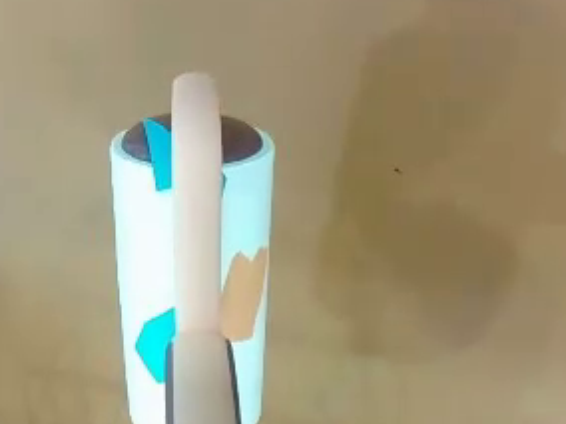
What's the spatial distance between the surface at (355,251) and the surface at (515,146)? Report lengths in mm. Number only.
79
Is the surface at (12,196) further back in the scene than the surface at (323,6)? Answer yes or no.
yes
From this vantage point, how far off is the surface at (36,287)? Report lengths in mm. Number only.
380
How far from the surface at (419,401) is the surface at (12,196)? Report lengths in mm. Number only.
233
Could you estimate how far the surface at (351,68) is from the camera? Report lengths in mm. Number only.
275
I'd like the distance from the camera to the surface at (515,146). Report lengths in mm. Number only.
258
